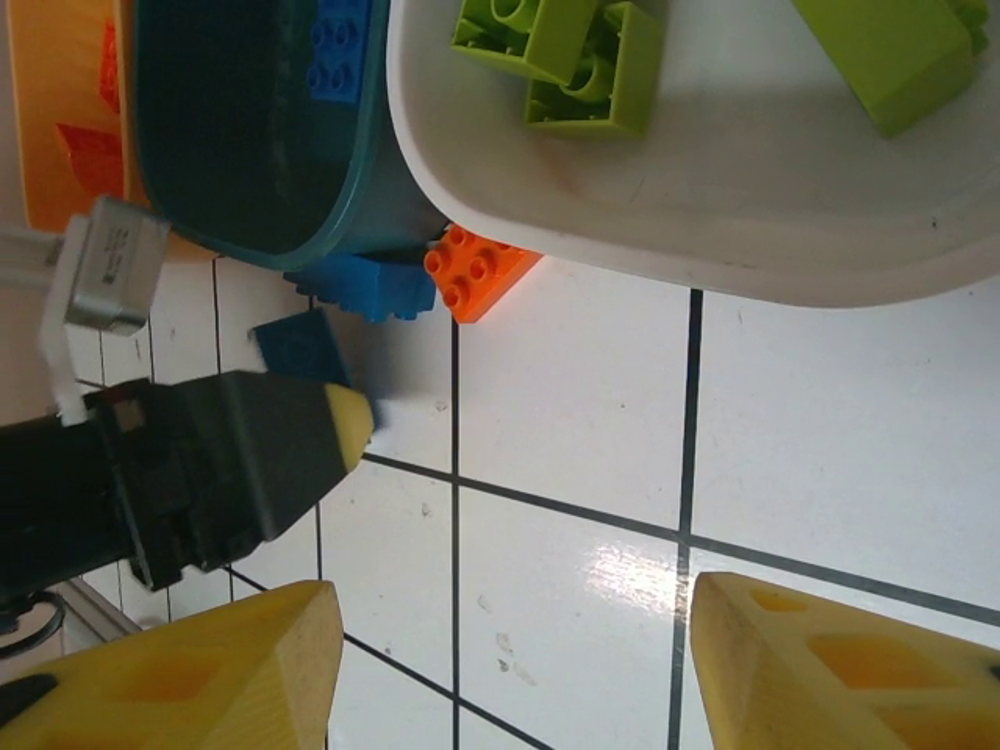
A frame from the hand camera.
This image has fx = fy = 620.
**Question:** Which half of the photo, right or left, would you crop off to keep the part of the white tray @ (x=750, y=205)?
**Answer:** Left

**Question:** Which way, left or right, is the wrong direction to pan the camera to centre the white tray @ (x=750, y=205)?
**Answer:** Left

